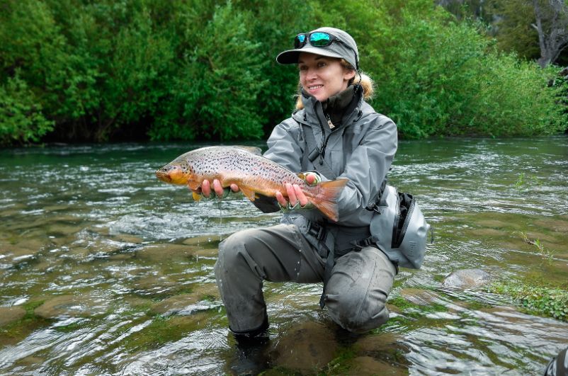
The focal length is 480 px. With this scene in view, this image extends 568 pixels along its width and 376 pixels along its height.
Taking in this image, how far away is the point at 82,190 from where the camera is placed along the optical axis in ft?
33.6

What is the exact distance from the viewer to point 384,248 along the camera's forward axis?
10.8 ft

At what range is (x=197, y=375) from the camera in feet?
9.49

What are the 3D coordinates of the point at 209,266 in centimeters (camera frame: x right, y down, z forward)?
(-78, 83, 508)

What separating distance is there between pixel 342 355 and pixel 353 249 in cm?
70

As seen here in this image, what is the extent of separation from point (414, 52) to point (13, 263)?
76.1 feet

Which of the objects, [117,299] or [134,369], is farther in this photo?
[117,299]

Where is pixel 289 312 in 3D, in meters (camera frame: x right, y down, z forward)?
(0.04, 0.97, 3.77)

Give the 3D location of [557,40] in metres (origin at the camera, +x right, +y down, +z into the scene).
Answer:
(25.51, -13.73, 45.00)

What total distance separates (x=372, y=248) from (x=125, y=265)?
304 cm

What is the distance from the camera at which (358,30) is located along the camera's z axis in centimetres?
3045

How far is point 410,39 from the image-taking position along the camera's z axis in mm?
25719

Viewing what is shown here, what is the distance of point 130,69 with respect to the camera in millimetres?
22422

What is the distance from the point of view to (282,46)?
2628cm

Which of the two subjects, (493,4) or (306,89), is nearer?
(306,89)

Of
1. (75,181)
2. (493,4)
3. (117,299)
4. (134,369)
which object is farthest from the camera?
(493,4)

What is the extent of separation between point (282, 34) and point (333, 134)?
23988mm

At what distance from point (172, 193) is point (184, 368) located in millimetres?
7229

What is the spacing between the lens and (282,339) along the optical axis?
3305 mm

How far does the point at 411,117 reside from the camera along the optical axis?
955 inches

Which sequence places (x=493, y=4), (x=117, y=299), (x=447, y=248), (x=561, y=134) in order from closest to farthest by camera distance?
(x=117, y=299) → (x=447, y=248) → (x=561, y=134) → (x=493, y=4)

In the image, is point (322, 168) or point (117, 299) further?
point (117, 299)

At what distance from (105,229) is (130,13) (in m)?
19.8
